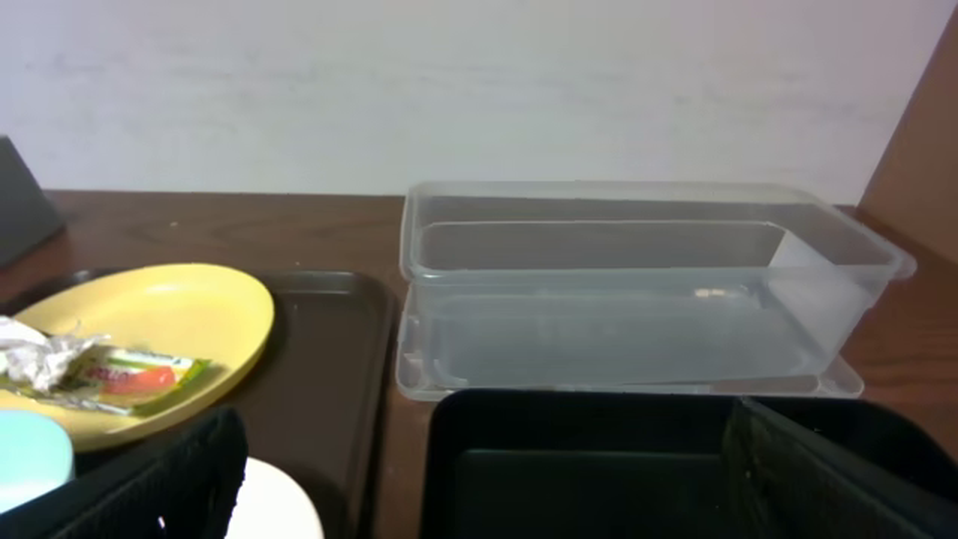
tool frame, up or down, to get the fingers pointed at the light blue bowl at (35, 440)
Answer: down
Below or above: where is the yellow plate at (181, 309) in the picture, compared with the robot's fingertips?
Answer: above
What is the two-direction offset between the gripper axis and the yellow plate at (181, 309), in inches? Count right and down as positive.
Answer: -9.3, 4.7
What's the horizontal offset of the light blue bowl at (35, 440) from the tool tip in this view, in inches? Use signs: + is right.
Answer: -8.2
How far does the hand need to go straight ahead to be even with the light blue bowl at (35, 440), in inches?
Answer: 3.9
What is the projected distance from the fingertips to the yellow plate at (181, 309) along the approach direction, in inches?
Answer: 10.4
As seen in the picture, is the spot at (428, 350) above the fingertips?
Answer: yes
